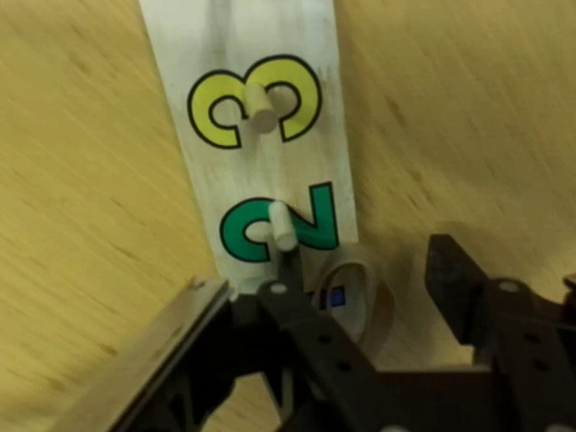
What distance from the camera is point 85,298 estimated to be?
183 millimetres

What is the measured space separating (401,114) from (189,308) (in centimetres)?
9.8

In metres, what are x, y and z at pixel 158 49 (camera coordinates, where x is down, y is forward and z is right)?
(-0.051, 0.142, -0.040)

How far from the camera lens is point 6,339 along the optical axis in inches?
7.41

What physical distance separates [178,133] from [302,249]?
62mm

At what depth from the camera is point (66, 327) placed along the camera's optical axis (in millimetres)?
189

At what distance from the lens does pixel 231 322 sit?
121 millimetres

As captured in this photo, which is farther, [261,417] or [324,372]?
[261,417]

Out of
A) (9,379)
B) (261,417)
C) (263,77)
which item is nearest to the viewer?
(263,77)

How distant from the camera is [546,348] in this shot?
0.090 m

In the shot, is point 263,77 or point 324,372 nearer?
point 324,372

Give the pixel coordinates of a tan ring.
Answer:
(381, 310)

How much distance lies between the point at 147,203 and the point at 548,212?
0.158 m

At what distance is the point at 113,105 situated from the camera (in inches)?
5.87

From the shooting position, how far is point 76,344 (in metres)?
0.194

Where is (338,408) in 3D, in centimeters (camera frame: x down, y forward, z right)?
(3.2, 7.6, 0.8)

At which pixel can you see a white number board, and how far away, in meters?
[289, 162], 0.163 meters

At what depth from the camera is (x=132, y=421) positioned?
0.080 meters
